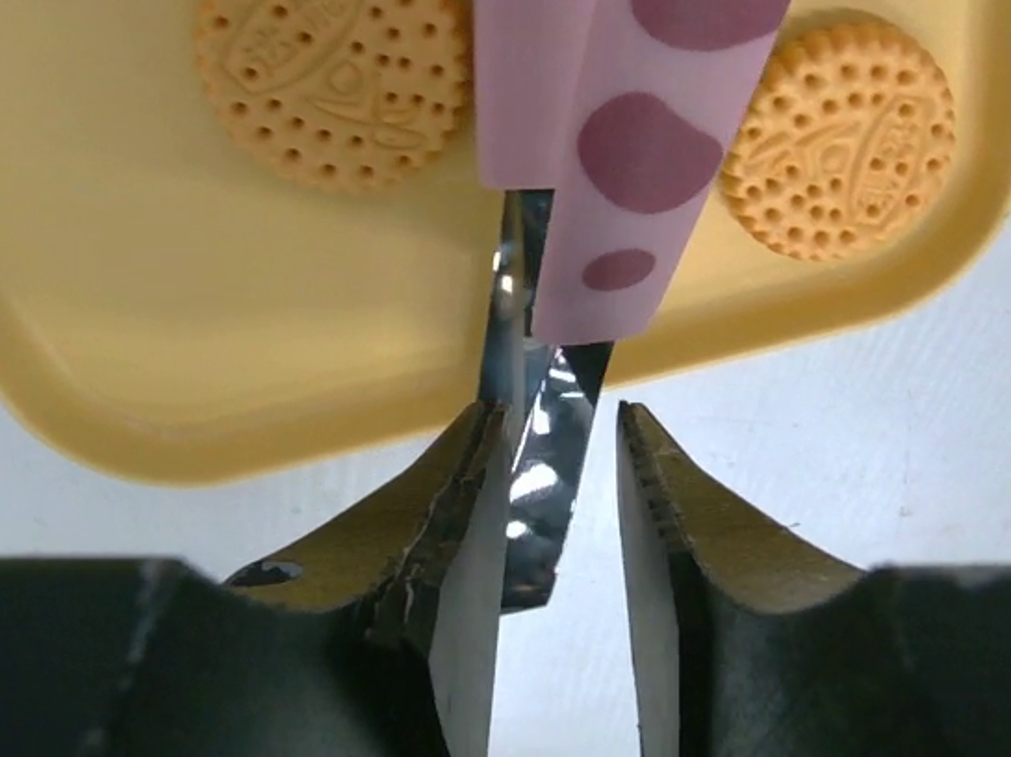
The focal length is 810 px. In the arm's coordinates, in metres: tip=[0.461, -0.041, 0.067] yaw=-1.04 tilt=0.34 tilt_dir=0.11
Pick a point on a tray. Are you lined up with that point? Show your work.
Tray: at (217, 323)
Where the gripper would land: (559, 397)
Error right in the picture ≈ -0.072 m
Error up in the picture ≈ -0.001 m
Picture right, in the arm's axes = (cos(yaw), sin(yaw)) = (cos(-1.04), sin(-1.04)) = (0.506, -0.862)
Picture up, in the arm's axes = (-sin(yaw), cos(yaw)) = (0.862, 0.506)
Move = error right × picture right + error up × picture up = -0.072 × (0.506, -0.862) + (-0.001) × (0.862, 0.506) = (-0.037, 0.062) m
New position = tip + move = (0.461, -0.041) + (-0.037, 0.062) = (0.424, 0.021) m
Length of the move = √((-0.037)² + 0.062²) = 0.072 m
Lined up (within 0.02 m)? 0.072 ≥ 0.02, so no
